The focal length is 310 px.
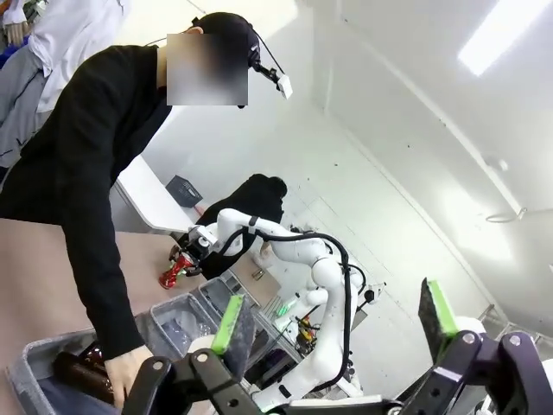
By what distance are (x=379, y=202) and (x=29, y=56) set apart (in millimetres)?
3433

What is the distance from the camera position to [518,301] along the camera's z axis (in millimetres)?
2597

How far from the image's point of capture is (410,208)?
3401 mm

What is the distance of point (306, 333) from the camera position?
2.309 m

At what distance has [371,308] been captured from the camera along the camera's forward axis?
3.274 metres

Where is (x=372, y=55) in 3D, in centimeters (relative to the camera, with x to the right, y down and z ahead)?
(71.2, -116.1, 205.1)

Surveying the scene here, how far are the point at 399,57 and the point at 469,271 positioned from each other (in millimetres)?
2695

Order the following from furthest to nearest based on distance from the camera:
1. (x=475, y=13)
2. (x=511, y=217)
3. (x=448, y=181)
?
(x=448, y=181) → (x=511, y=217) → (x=475, y=13)

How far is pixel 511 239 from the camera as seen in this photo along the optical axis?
211.4cm

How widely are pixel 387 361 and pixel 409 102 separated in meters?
2.782

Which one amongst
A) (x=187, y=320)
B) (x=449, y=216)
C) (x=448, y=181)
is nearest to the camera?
(x=187, y=320)

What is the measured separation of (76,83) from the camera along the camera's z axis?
49.0cm

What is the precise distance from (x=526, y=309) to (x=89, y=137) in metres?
3.869

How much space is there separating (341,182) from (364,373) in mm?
2244

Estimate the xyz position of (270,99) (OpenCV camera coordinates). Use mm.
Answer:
(-57, -1088, 2901)

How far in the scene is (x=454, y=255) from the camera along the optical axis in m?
3.276

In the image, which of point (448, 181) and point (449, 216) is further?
point (449, 216)

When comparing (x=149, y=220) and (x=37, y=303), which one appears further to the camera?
(x=149, y=220)

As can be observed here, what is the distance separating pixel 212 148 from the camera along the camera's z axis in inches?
112.87

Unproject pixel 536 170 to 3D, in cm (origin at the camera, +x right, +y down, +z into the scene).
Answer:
(156.5, -25.1, 141.2)

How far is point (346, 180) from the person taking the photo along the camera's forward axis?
3550 millimetres

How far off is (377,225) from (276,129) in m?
1.592

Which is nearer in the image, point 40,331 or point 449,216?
point 40,331
